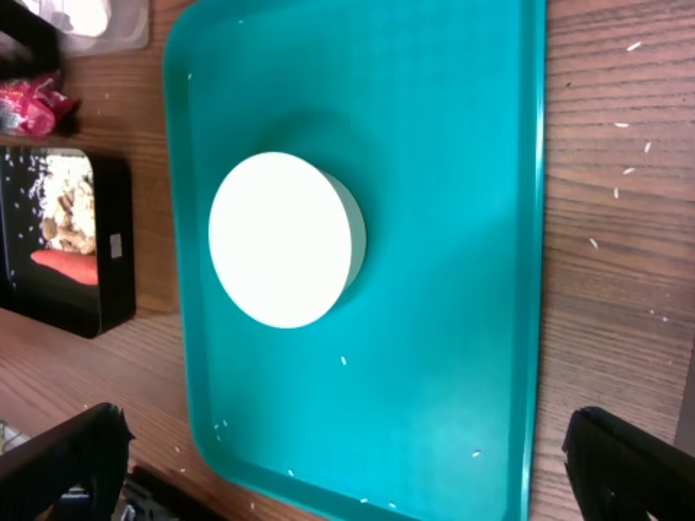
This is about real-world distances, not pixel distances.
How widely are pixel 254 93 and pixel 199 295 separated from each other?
0.609ft

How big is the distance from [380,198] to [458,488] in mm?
212

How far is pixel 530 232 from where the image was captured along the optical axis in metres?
0.281

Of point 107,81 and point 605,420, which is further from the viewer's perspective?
point 107,81

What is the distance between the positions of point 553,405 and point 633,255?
0.105m

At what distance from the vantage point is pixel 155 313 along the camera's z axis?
1.539 feet

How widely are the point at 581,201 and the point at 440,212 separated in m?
0.084

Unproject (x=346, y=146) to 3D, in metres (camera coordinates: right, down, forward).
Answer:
(0.000, -0.081, 0.336)

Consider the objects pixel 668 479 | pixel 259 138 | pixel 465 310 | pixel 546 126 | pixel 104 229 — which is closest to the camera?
pixel 668 479

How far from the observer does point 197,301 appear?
43.0 cm

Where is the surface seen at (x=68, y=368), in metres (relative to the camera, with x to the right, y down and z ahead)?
(-0.337, 0.130, 0.564)

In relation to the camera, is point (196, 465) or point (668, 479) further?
point (196, 465)

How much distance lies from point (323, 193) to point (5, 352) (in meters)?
0.598

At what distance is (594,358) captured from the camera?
27.9cm

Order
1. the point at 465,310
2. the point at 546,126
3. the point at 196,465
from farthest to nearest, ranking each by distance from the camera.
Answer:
the point at 196,465 → the point at 465,310 → the point at 546,126

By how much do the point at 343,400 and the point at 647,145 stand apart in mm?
266

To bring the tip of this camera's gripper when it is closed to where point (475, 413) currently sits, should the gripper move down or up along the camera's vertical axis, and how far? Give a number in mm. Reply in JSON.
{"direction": "down", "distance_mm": 69}

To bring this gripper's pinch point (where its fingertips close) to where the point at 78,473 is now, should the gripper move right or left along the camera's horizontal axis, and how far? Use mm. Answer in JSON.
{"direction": "left", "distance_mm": 45}

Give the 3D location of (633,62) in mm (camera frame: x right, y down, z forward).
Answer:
(153, -105, 248)

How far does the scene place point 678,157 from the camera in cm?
24.5

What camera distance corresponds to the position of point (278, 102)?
0.360 metres

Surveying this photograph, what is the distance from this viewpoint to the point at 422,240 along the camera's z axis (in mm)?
320

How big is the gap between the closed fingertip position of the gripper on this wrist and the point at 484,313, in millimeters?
229

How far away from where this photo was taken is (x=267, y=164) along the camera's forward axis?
308 millimetres

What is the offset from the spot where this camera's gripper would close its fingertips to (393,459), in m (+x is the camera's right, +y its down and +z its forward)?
(0.035, 0.116, 0.260)

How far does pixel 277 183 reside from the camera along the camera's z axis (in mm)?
309

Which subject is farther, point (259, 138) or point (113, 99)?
point (113, 99)
